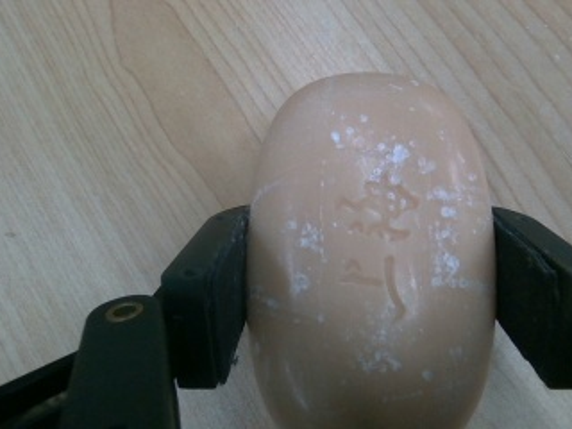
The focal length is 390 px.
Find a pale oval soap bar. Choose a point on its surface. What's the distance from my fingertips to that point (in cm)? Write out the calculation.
Where the fingertips would meet: at (368, 236), depth ~ 11.2 cm
Pale oval soap bar: at (372, 292), depth ~ 7.0 cm
Ahead = object depth - fingertip depth = 7.0 - 11.2 = -4.2 cm
Right of the fingertips ~ -0.2 cm
Down from the fingertips ~ 0.8 cm
Distance = sqrt(ahead**2 + right**2 + down**2) = sqrt((-4.2)**2 + (-0.2)**2 + 0.8**2) = 4.3 cm
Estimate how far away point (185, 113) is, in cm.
11.6
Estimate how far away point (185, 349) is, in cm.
6.7
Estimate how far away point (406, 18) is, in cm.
12.1
